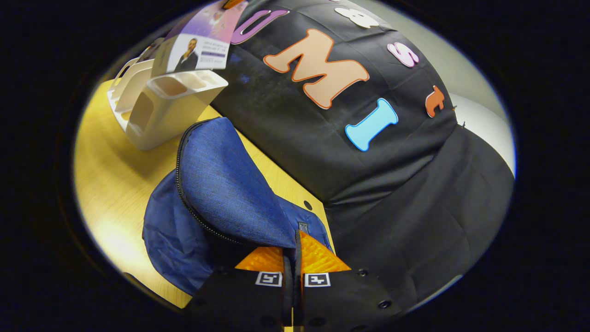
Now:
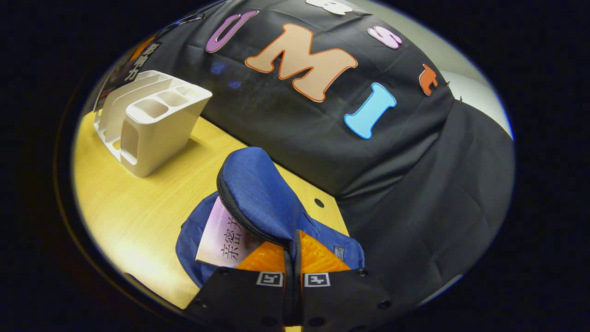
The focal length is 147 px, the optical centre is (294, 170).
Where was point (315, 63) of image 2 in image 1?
[329, 71]
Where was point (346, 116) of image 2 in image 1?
[348, 126]
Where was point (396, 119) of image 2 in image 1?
[394, 136]
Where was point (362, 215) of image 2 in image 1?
[348, 223]
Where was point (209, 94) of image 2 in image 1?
[225, 83]
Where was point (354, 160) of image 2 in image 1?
[347, 169]
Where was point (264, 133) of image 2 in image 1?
[266, 130]
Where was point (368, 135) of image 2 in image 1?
[364, 148]
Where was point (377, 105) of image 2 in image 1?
[379, 120]
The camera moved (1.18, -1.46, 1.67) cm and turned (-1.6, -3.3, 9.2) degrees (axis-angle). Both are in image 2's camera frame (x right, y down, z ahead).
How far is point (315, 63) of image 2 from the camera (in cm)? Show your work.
In image 1: (329, 71)
Lens distortion: too large to triangulate
Depth by eye ≈ 41.1 cm
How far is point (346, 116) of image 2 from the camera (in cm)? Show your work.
In image 1: (348, 126)
Lens distortion: too large to triangulate
Depth by eye ≈ 54.3 cm
